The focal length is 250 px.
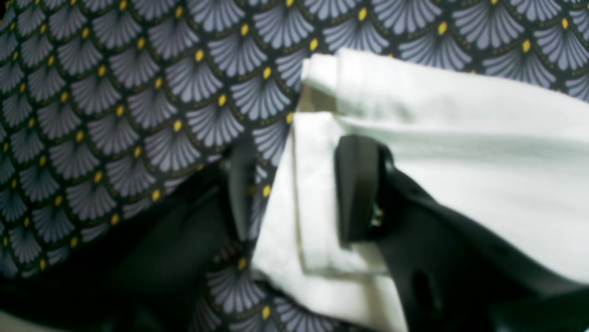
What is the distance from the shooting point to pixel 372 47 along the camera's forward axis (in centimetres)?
12.6

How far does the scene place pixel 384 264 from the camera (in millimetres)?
104

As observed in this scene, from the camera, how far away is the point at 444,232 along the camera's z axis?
63 mm

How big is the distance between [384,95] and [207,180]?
0.078m

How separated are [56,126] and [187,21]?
10.1cm

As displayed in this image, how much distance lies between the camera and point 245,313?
127 mm

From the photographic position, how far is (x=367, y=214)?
0.299ft

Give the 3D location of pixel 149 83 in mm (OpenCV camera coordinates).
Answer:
(-85, -48, 140)

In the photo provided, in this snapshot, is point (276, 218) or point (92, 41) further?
point (92, 41)

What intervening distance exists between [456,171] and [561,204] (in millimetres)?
43

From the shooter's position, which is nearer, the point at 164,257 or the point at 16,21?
the point at 164,257

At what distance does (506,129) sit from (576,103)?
31 millimetres

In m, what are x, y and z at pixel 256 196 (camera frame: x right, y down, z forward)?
(-0.022, 0.014, 0.129)

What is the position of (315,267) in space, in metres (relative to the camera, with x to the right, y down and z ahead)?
(0.007, 0.044, 0.111)

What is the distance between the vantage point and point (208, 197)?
80mm

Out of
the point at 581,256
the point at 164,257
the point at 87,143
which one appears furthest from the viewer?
the point at 87,143

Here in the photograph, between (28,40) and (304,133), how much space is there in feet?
0.631

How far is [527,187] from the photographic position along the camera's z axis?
0.104m

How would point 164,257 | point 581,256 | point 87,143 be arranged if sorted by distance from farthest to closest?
point 87,143 > point 581,256 > point 164,257

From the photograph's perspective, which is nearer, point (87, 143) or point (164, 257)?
point (164, 257)

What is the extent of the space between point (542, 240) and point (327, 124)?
0.331 feet

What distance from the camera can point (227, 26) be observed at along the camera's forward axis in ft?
0.445

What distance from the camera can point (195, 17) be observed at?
13.8 centimetres
